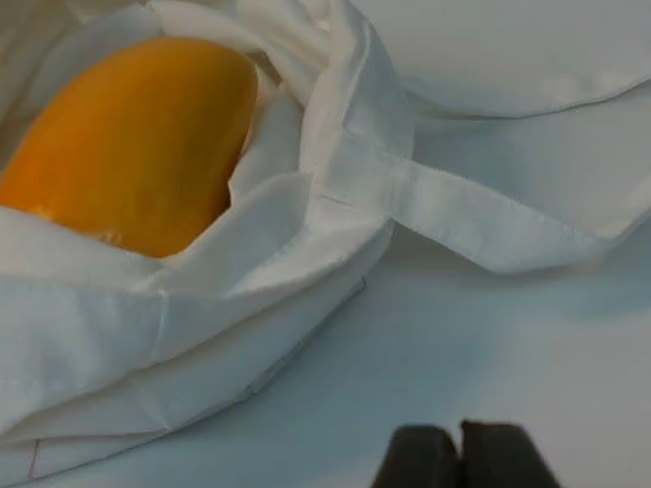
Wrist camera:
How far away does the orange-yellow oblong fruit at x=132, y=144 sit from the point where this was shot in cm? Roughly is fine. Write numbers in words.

thirty-three centimetres

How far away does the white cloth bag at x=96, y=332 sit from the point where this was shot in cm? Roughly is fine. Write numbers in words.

twenty-six centimetres

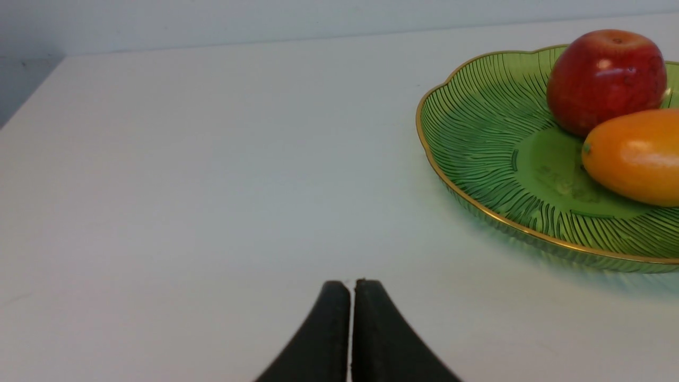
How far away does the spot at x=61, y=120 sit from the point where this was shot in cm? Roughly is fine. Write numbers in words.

forty-four centimetres

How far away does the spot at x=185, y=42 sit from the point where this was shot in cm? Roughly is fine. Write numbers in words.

fifty-four centimetres

